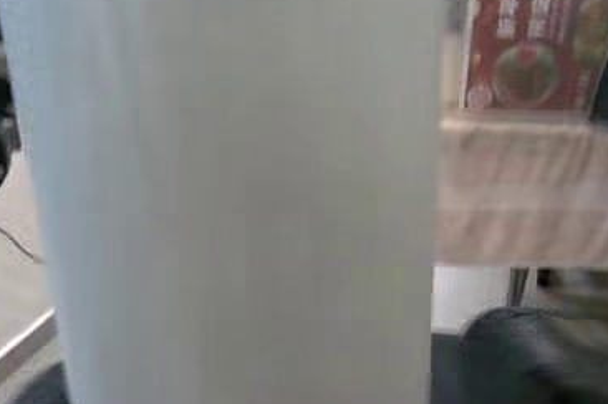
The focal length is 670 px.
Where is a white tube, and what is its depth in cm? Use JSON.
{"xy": [224, 68], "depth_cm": 5.1}
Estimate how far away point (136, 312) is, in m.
0.056
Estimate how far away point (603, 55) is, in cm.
80.8
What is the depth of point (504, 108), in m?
0.855
